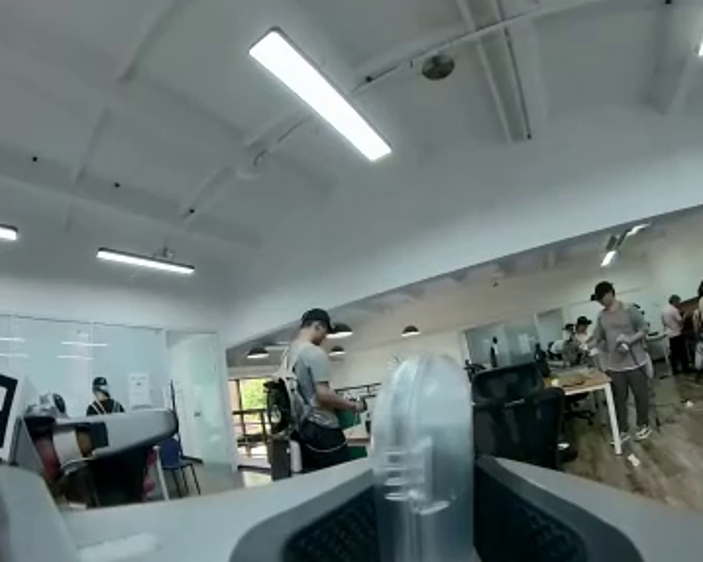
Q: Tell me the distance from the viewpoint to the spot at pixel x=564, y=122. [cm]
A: 246.3 centimeters or so.
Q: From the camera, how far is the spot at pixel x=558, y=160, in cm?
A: The depth is 245.1 centimeters.
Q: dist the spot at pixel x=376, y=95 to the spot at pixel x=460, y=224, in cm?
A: They're about 152.1 centimeters apart.
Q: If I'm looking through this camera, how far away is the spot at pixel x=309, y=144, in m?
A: The camera is 3.266 meters from the spot at pixel x=309, y=144.
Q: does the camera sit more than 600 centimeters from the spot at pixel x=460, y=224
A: nope
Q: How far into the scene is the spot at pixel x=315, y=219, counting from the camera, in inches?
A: That's 173.7 inches.
